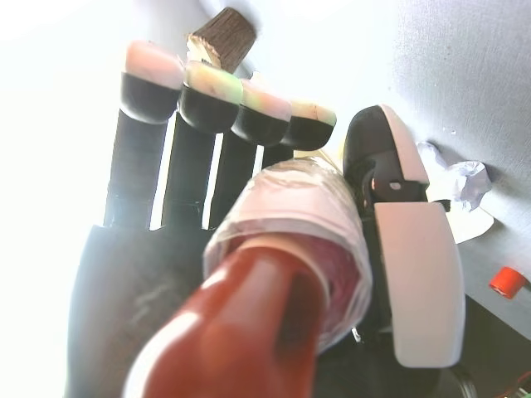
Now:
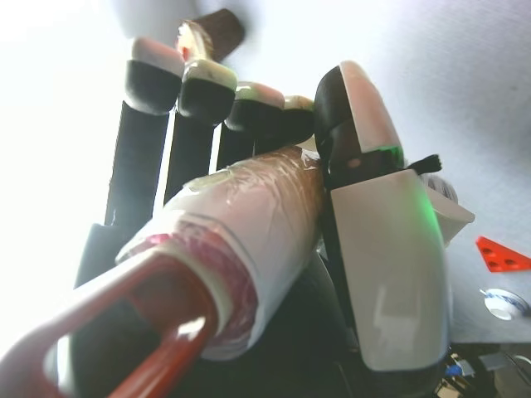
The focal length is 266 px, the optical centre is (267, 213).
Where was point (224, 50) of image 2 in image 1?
[236, 57]
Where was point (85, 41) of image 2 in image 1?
[105, 82]
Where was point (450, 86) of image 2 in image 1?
[521, 68]
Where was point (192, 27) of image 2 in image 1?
[198, 42]
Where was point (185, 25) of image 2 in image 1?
[191, 41]
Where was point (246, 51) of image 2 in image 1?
[264, 48]
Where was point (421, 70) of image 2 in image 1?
[474, 50]
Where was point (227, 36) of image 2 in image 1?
[237, 39]
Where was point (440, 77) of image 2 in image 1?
[504, 57]
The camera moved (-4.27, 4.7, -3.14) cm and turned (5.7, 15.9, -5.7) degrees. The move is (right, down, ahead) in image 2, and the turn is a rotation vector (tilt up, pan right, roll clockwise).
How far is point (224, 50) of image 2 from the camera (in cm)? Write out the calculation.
In image 1: (236, 57)
Lens distortion: small
Corrected for the turn = (236, 57) rotated by (-5.7, -15.9, 5.7) degrees = (176, 76)
Parallax in x = 176 - 224 = -48 px
Pixels from centre = 176 - 267 = -91 px
Depth = (focal length × move right - pixels from centre × move ahead) / parallax = (266 × (-4.27) - (-91) × (-3.14)) / (-48) = (-1135.82 - 285.74) / (-48) = -1421.56 / (-48) = 29.6 cm
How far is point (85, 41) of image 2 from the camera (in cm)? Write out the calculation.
In image 1: (105, 82)
Lens distortion: too large to triangulate
Depth ≈ 27.6 cm
